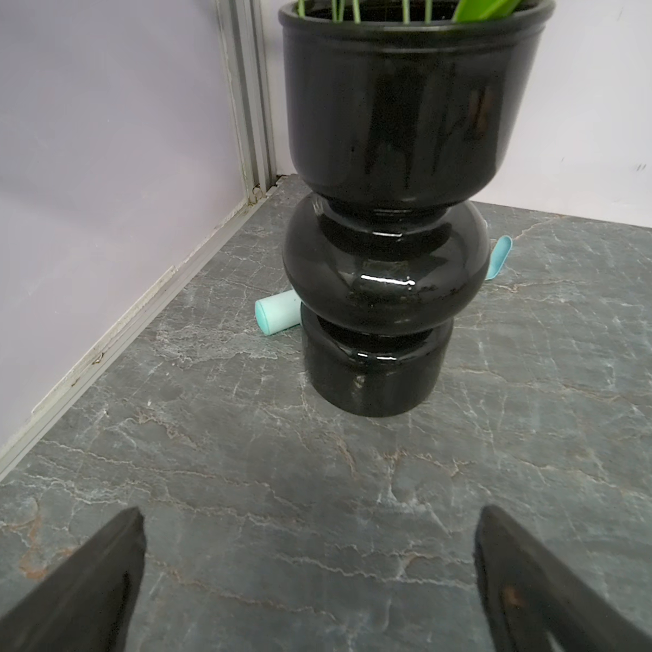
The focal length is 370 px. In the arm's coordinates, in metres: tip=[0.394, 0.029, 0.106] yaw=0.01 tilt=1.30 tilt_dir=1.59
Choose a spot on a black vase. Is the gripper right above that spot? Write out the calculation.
Black vase: pixel (386, 226)
Going straight down, the gripper lands at: (311, 617)
Gap right in the picture: about 0.037 m
Gap up in the picture: about 0.108 m
Picture right, in the arm's axes = (cos(yaw), sin(yaw)) = (cos(0.01), sin(0.01)) = (1.000, 0.010)
Picture up, in the arm's axes = (-sin(yaw), cos(yaw)) = (-0.010, 1.000)
Move = gap right * picture right + gap up * picture up = 0.037 * (1.000, 0.010) + 0.108 * (-0.010, 1.000) = (0.036, 0.108) m
Target = tip + move = (0.394, 0.029) + (0.036, 0.108) = (0.430, 0.137) m
Distance to move = sqrt(0.036^2 + 0.108^2) = 0.114 m
Lined up (within 0.02 m)? 0.114 >= 0.02, so no
